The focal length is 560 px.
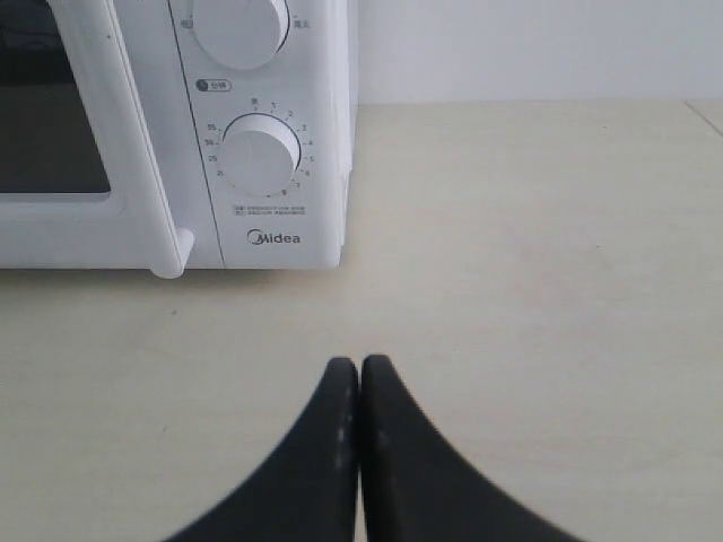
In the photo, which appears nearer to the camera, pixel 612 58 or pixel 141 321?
pixel 141 321

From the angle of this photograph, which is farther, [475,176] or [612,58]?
[612,58]

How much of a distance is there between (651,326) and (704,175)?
0.233m

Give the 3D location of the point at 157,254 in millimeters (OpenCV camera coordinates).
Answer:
(-125, 5, 345)

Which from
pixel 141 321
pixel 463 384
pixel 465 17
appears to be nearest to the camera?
pixel 463 384

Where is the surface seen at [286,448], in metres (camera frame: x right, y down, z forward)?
(-0.011, 0.029, 0.081)

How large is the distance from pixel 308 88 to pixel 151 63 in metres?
0.085

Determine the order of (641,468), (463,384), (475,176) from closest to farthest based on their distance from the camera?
1. (641,468)
2. (463,384)
3. (475,176)

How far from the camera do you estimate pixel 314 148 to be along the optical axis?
1.077ft

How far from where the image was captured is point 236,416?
0.314m

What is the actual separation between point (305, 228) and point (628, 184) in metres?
0.315

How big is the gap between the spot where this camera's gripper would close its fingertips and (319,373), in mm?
223

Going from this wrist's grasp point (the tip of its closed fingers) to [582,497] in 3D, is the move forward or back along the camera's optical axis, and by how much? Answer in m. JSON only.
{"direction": "forward", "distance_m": 0.151}

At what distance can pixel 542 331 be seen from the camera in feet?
1.183

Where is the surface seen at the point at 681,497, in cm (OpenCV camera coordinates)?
(15.5, 12.1, 27.0)

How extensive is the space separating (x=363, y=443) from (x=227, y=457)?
21.7 centimetres

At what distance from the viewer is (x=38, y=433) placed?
30.9 cm

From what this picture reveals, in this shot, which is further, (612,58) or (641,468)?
(612,58)

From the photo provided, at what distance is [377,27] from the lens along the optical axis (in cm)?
61.8

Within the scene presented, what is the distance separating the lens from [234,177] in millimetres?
331

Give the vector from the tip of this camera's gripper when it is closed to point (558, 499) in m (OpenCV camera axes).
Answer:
(0.096, 0.090, 0.150)

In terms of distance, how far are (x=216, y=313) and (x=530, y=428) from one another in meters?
0.213

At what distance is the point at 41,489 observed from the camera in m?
0.282

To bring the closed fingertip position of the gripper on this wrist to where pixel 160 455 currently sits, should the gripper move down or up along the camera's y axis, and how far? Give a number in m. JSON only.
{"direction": "down", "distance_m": 0.078}

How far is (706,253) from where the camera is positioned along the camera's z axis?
422 millimetres

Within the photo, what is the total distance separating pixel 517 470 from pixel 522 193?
0.276m

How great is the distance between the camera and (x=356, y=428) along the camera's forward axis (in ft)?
0.316
